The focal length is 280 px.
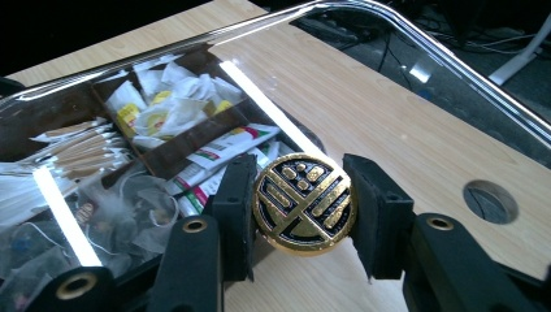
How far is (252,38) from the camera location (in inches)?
18.21

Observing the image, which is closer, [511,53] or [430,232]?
[430,232]

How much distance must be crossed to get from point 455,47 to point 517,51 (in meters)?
0.316

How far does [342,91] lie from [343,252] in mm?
217

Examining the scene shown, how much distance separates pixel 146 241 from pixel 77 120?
0.625 ft

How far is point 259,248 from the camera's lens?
22.7 cm

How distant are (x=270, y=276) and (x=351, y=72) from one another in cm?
30.0

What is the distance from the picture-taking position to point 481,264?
5.2 centimetres

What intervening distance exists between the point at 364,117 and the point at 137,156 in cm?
25.8

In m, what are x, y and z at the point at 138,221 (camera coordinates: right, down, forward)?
(-0.101, 0.049, 0.209)

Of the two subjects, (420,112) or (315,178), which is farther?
(420,112)

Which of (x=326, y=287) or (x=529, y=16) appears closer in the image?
(x=326, y=287)

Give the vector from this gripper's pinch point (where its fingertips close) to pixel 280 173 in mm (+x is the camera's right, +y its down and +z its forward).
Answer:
(-7, -2, -33)

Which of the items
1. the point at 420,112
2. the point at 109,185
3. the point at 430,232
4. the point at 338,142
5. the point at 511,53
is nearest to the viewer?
the point at 430,232

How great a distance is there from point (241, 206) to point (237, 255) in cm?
1.3

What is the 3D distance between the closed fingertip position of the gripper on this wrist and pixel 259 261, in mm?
158

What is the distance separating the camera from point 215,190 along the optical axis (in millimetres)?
228

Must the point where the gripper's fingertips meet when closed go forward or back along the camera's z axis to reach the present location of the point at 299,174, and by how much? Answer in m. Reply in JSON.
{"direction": "back", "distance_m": 0.034}

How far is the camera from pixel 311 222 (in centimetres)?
7.2

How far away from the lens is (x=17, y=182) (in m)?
0.232

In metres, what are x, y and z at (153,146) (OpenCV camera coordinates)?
(-0.112, -0.009, 0.260)

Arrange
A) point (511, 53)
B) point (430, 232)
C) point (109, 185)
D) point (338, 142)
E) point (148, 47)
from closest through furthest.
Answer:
1. point (430, 232)
2. point (109, 185)
3. point (338, 142)
4. point (148, 47)
5. point (511, 53)

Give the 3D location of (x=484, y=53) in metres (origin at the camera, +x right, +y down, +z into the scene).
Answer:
(1.137, -0.554, 1.523)

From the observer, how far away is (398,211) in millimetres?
66

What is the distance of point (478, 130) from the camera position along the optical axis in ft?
1.099

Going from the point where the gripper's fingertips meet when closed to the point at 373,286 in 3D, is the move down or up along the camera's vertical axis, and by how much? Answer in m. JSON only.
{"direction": "down", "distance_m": 0.101}

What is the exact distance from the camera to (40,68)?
420mm
